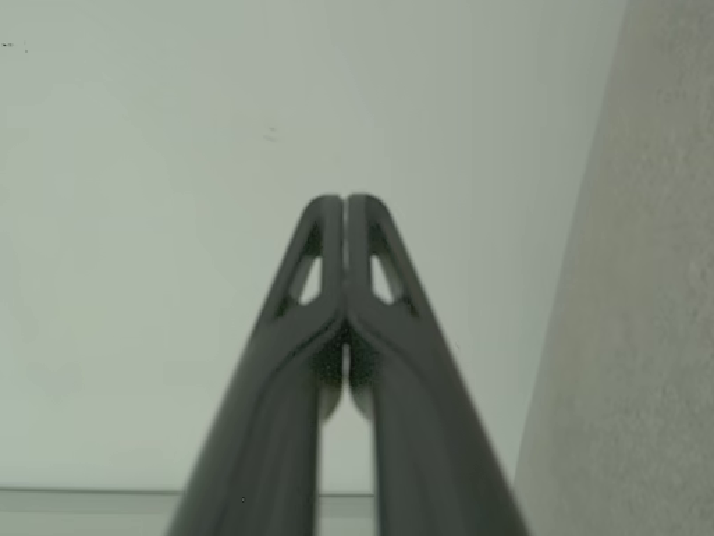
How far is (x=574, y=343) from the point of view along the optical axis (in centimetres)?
44.4

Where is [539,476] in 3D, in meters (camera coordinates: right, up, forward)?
(0.137, -0.155, 0.538)

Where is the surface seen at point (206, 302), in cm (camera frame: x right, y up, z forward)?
(-17.6, -3.9, 80.6)

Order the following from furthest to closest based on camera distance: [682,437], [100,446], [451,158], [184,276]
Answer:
[100,446] → [184,276] → [451,158] → [682,437]

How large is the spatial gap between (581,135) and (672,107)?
0.353 metres

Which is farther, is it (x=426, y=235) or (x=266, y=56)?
(x=426, y=235)

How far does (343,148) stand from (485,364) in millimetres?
348

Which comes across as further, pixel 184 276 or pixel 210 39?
pixel 184 276

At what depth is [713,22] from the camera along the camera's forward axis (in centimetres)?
25.9

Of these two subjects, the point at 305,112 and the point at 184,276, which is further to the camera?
the point at 184,276

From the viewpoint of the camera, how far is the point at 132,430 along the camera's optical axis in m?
0.969

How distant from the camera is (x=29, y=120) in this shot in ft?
2.123

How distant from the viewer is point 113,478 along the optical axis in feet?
3.428

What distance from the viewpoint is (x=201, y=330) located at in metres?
0.836

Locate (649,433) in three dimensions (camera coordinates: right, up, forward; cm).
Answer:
(13.7, -7.7, 33.4)

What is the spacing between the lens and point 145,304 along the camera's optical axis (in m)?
0.808

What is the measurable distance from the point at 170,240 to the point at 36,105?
19.7cm

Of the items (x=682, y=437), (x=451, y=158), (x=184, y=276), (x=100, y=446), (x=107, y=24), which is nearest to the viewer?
(x=682, y=437)

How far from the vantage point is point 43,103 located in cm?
63.4

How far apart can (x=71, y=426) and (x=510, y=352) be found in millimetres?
604

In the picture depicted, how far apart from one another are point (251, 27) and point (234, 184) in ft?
0.569

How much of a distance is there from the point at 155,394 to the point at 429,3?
0.624 meters

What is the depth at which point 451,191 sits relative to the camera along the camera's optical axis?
2.262 ft
